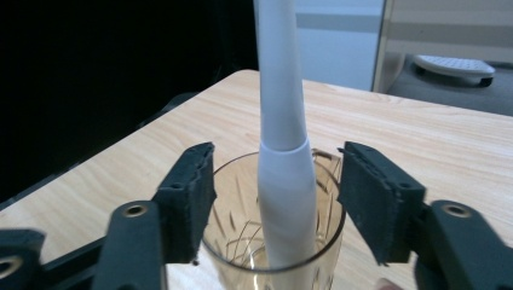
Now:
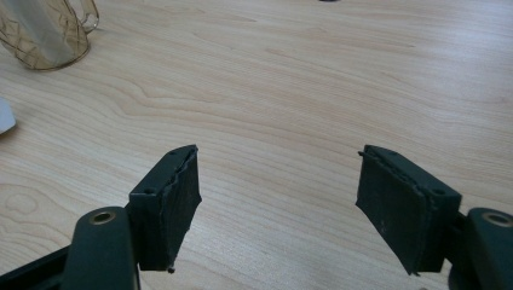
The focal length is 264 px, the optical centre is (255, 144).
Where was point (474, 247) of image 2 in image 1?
on the gripper
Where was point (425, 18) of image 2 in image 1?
out of view
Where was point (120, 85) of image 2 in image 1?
out of view
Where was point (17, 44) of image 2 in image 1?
out of view
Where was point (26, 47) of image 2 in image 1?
out of view
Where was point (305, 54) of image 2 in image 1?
out of view
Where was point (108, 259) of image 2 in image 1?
on the gripper
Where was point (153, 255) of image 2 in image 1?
on the gripper
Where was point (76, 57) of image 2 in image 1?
out of view
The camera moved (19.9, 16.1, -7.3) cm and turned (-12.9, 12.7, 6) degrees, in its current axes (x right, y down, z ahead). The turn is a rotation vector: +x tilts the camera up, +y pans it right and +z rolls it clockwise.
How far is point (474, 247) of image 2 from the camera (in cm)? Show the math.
In image 1: it moves with the camera, so can't triangulate
Depth ≈ 5.9 cm
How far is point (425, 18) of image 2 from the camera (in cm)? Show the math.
In image 1: out of view, so can't triangulate
Depth ≈ 30.3 cm
